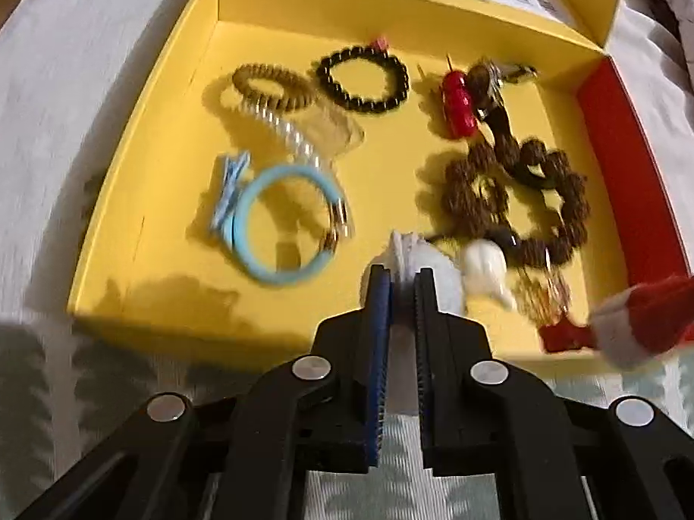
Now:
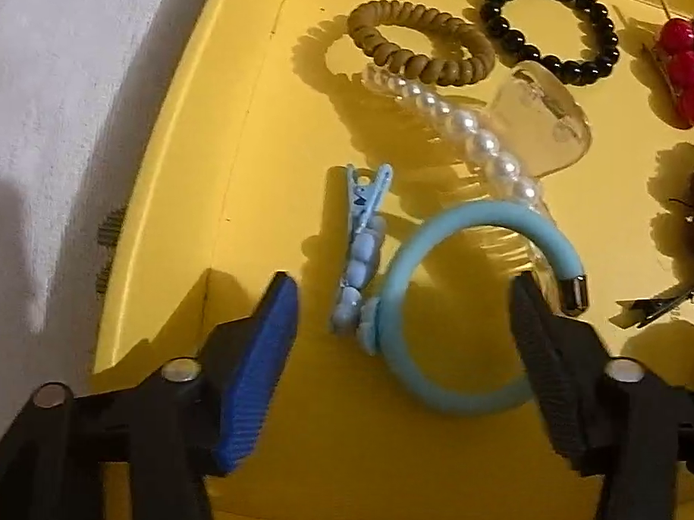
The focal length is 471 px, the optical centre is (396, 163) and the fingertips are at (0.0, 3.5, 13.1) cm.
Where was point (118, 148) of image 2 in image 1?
[99, 142]
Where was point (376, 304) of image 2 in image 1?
[232, 219]
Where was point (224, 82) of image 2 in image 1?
[161, 105]
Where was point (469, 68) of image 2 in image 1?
[302, 102]
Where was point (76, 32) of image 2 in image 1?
[68, 71]
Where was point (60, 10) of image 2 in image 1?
[56, 56]
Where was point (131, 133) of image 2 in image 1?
[108, 134]
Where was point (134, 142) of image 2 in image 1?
[109, 138]
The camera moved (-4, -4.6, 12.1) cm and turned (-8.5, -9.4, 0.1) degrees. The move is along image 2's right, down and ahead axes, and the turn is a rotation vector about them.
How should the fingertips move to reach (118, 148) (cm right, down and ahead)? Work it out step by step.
In image 1: (99, 142)
Lens distortion: too large to triangulate
Depth by eye ≈ 14.5 cm
Right of the camera ≈ -9.8 cm
Down from the camera ≈ -0.5 cm
From the fingertips = (right, down, depth) − fingertips = (-9.8, -0.5, 14.5) − (0.0, 3.5, 13.1) = (-9.8, -4.0, 1.4) cm
Between the fingers? no
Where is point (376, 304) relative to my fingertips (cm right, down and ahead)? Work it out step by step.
In image 1: (232, 219)
Lens distortion: small
Corrected for the turn = (232, 219) rotated by (8.5, 9.4, -0.1) degrees = (316, 148)
Shift in y = 148 − 304 = -156 px
Pixels from centre = 148 − 163 = -15 px
Depth = (focal length × move down − pixels from centre × move ahead) ÷ shift = (471 × (-4.6) − (-15) × 12.1) ÷ (-156) = (-2166.6 − (-181.5)) ÷ (-156) = -1985.1 ÷ (-156) = 12.7 cm
Right of the camera ≈ -0.6 cm
Down from the camera ≈ 4.0 cm
From the fingertips = (right, down, depth) − fingertips = (-0.6, 4.0, 12.7) − (0.0, 3.5, 13.1) = (-0.6, 0.5, -0.4) cm
Between the fingers? yes
